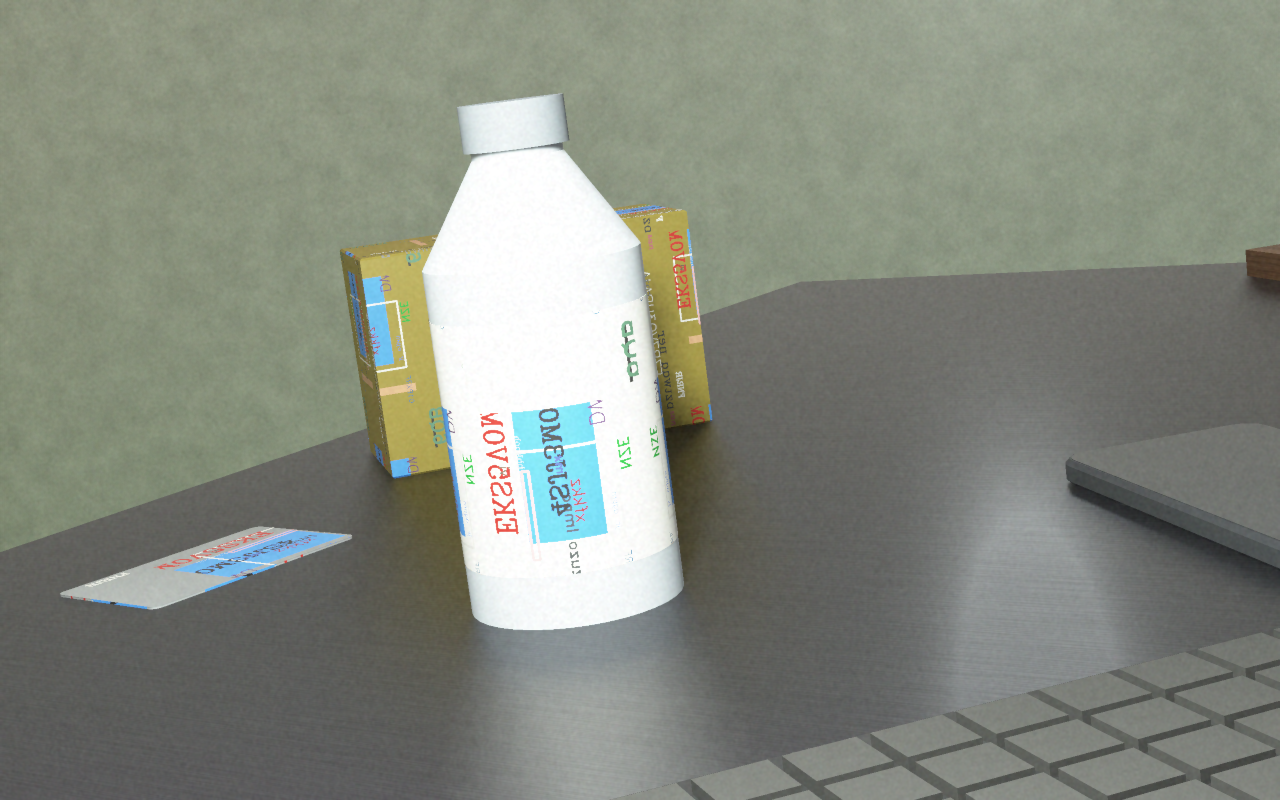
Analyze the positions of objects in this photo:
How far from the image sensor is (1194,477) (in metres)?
0.583

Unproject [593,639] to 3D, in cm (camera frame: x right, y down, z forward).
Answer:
(-1.3, 6.4, 52.7)

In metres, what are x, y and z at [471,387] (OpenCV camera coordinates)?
(-0.046, -0.003, 0.536)

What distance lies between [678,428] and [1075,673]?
36.3 cm

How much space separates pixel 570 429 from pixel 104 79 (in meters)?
3.560

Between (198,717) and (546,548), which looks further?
(546,548)

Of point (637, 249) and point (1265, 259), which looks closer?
point (637, 249)

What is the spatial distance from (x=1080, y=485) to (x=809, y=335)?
39.0 cm

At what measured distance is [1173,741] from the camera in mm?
360

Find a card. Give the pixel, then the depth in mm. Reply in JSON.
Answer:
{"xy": [204, 567], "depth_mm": 663}

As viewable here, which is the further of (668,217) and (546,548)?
(668,217)

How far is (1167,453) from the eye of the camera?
2.024ft

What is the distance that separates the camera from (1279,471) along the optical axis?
577 millimetres

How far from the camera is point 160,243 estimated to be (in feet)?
12.868

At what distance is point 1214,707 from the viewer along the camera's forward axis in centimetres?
37.4

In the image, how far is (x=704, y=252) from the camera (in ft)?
12.222

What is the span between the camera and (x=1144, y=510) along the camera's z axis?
0.577 meters

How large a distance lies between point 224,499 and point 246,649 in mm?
225
